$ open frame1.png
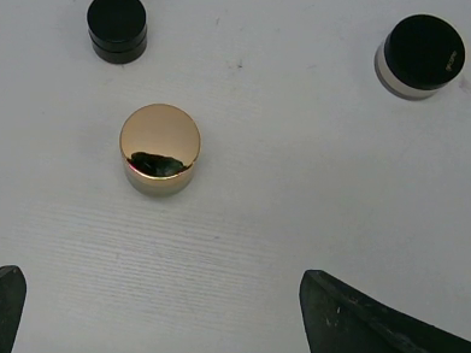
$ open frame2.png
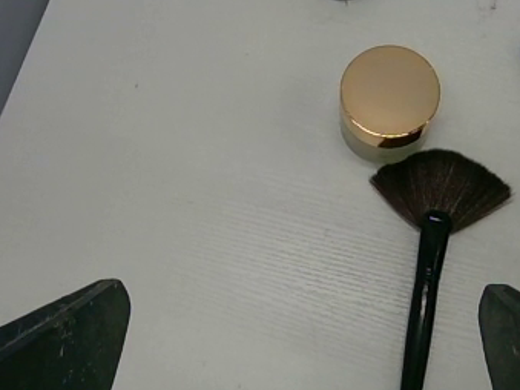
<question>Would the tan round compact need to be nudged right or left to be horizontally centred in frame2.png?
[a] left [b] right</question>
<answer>[a]</answer>
